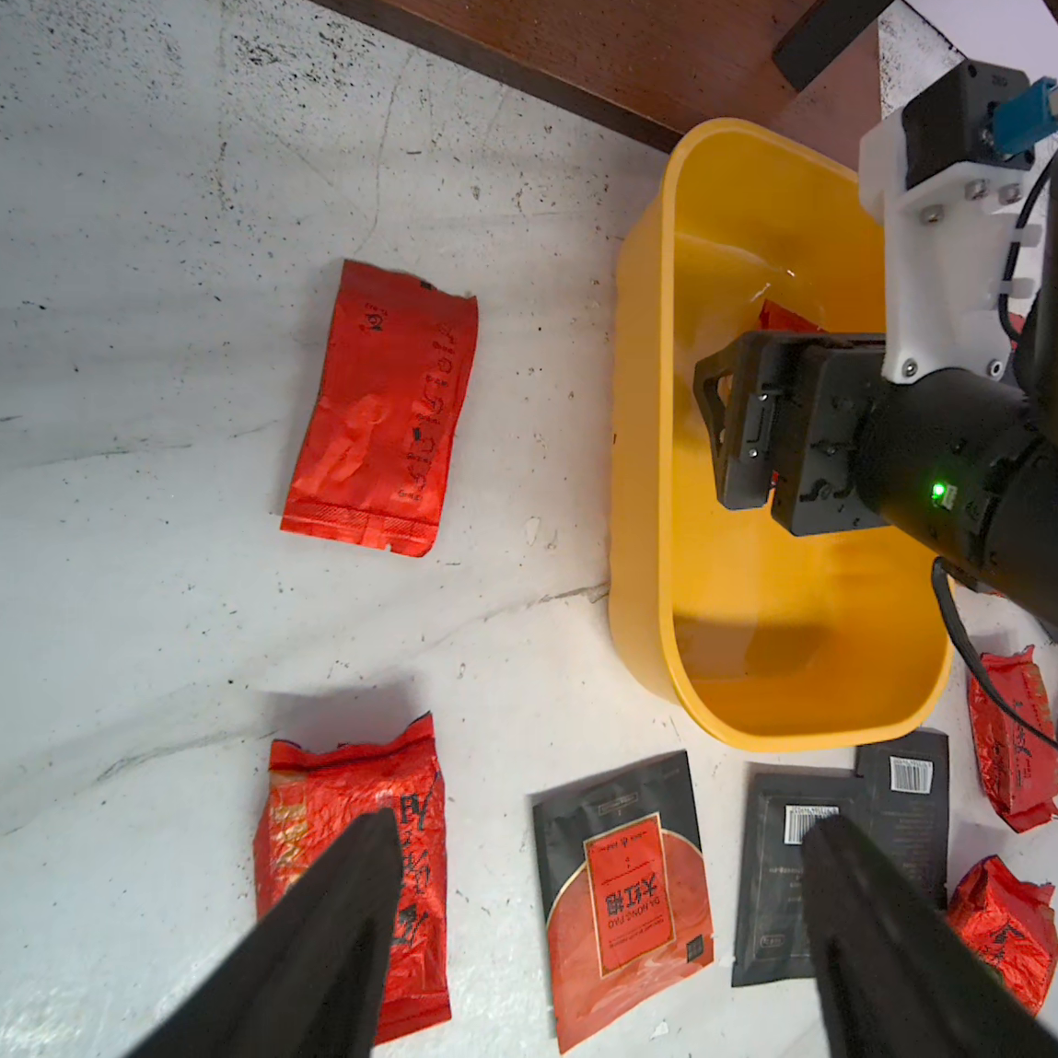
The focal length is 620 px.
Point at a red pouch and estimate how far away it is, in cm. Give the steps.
Pixel: (370, 472)
Endpoints: (355, 544), (419, 279)
Span in the image = √((419 - 355)² + (544 - 279)²) = 273 px
Real span ≈ 10.2 cm
Distance = focal length × real span / span in the image = 620 × 10.2 / 273 = 23.2 cm
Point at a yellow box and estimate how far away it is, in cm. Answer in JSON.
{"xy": [787, 633], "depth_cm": 32.4}
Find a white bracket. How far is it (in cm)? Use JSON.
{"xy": [947, 223], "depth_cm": 20.8}
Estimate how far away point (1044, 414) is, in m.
0.15
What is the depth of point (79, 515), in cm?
19.9
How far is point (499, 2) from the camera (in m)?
0.28
